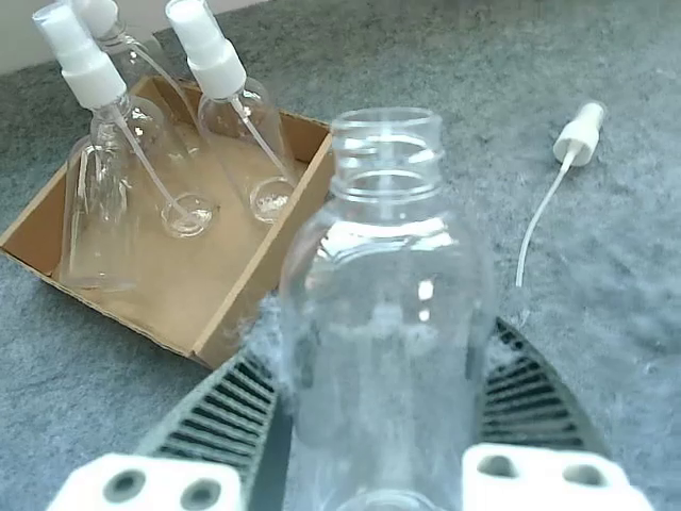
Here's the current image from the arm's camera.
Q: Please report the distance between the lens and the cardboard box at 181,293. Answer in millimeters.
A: around 297 mm
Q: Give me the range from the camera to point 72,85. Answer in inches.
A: around 8.7 in
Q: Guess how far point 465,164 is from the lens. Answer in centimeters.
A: around 31.8 cm
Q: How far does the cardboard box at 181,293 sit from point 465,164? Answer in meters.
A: around 0.200 m
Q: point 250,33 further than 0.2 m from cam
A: yes
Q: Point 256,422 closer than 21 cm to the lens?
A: yes
